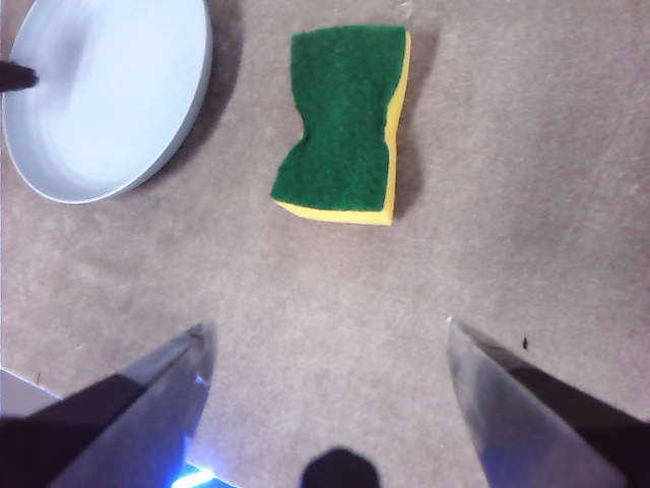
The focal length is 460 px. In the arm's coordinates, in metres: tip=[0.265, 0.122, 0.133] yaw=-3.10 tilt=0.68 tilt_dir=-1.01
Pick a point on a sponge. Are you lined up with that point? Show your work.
Sponge: pixel (346, 123)
Where the gripper would land, going straight down: (417, 335)
Offset right in the image: about -0.025 m
Offset up in the image: about 0.108 m
Image right, in the arm's axes = (cos(yaw), sin(yaw)) = (cos(-3.10), sin(-3.10)) = (-0.999, -0.042)
Image up, in the arm's axes = (-sin(yaw), cos(yaw)) = (0.042, -0.999)
Move = offset right * image right + offset up * image up = -0.025 * (-0.999, -0.042) + 0.108 * (0.042, -0.999) = (0.030, -0.107) m
New position = tip + move = (0.265, 0.122) + (0.030, -0.107) = (0.295, 0.015) m
Distance to move = sqrt(0.030^2 + (-0.107)^2) = 0.111 m
Lined up (within 0.02 m)? 0.111 >= 0.02, so no
